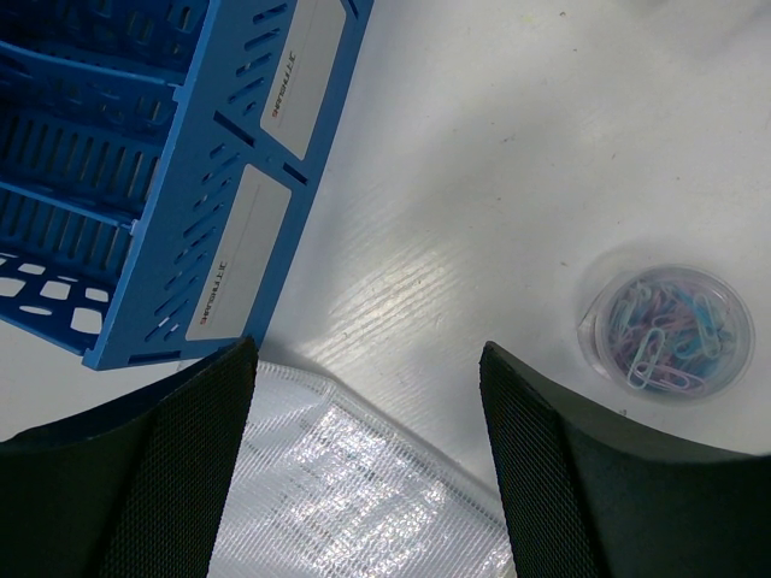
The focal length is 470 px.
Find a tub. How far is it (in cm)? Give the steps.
Position in the image: (669, 331)
Edges: (659, 394), (674, 265)
Apparent size = sqrt((674 - 659)**2 + (394 - 265)**2) = 130 px
Real size ~ 5.5 cm
Distance from the camera = focal length * real size / apparent size = 470 * 5.5 / 130 = 19.9 cm
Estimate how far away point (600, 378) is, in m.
0.25
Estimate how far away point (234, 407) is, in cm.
13.0
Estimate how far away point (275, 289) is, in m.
0.28
